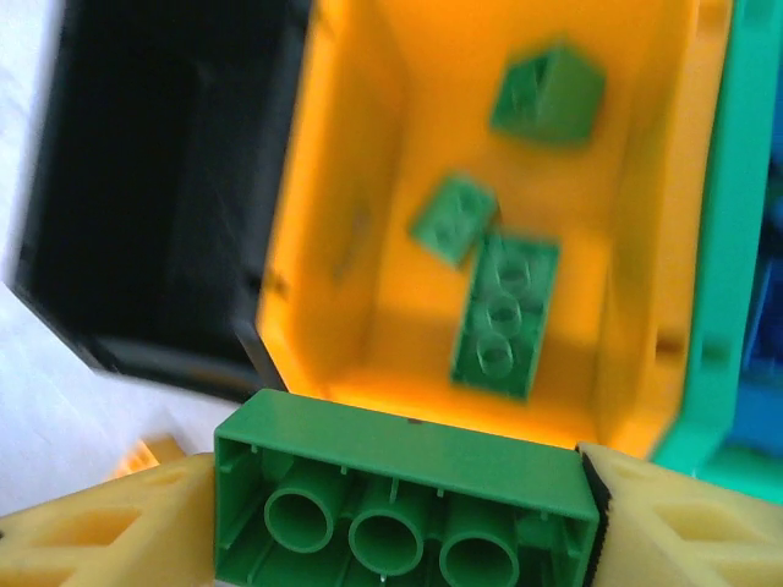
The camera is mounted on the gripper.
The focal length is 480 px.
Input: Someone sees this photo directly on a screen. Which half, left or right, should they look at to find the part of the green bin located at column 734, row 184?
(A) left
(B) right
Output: (B) right
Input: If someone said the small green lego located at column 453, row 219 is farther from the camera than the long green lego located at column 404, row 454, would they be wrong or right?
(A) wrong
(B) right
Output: (B) right
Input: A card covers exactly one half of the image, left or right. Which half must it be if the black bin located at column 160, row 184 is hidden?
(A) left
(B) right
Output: (A) left
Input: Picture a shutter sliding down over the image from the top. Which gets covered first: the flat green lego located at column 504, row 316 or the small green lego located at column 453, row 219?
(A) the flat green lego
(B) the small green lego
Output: (B) the small green lego
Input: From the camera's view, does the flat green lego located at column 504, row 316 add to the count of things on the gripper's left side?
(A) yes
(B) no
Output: (B) no
